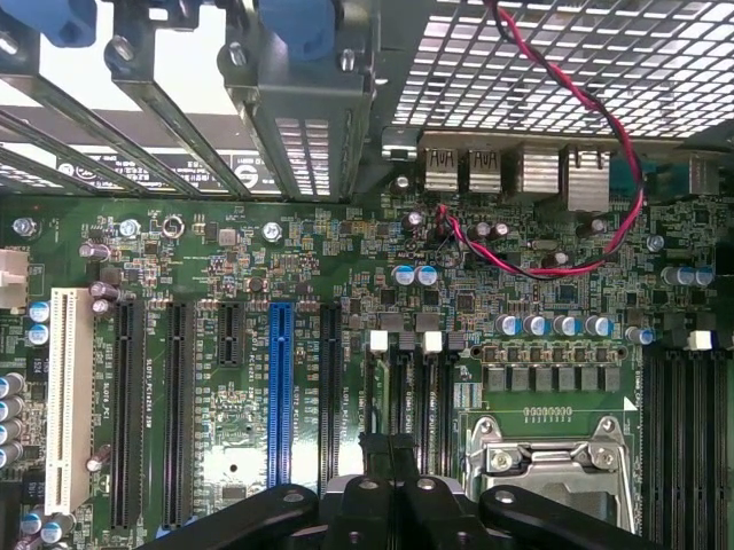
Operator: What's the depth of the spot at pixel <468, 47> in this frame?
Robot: roughly 4.2in
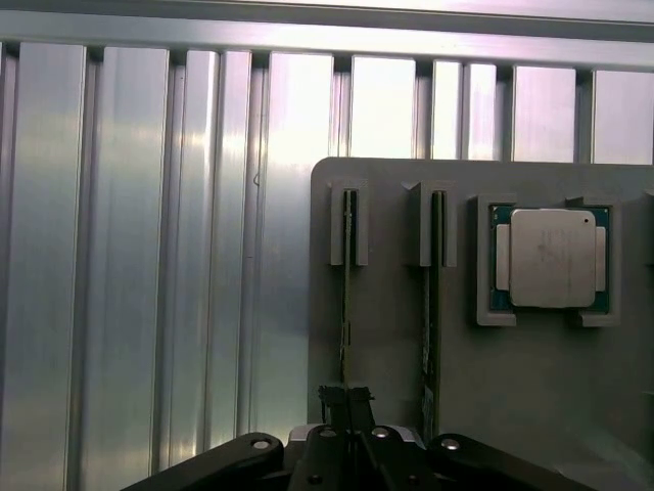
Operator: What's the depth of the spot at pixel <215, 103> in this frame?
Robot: roughly 7.6in
